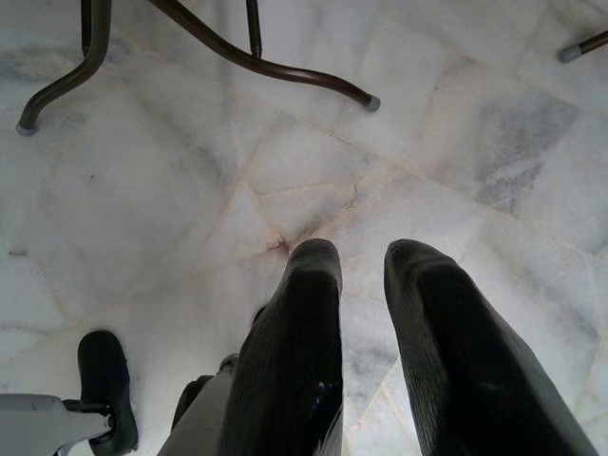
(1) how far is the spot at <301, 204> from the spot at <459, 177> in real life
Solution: 29.0 cm
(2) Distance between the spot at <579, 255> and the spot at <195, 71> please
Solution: 77.3 cm
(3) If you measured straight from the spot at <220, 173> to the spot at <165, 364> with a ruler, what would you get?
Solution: 34.0 cm
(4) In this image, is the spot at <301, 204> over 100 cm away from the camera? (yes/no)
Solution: No
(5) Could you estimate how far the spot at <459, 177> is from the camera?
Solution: 69.5 cm
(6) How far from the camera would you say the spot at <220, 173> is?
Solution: 69.1 cm
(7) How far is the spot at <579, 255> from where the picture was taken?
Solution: 67.8 cm
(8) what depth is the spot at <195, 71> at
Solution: 72.3 cm
